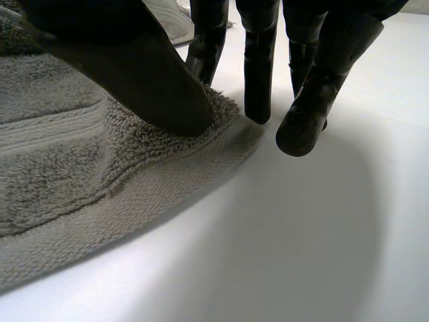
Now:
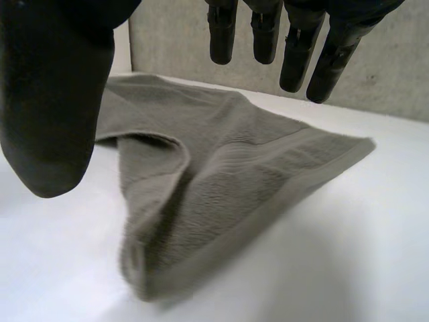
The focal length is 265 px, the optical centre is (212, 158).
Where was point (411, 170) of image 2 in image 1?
out of view
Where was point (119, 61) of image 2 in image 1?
out of view
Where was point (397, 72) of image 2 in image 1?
out of view
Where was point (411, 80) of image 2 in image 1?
out of view
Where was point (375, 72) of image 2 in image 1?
out of view
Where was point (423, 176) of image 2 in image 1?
out of view
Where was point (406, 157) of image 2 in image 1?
out of view
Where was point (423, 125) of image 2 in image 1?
out of view
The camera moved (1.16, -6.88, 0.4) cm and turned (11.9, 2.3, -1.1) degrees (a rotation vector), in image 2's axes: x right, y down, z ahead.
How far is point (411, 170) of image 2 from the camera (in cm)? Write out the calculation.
Same point in image 1: out of view, so can't triangulate
Depth ≈ 32.5 cm
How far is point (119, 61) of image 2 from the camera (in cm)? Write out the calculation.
Same point in image 1: out of view, so can't triangulate
Depth ≈ 92.6 cm
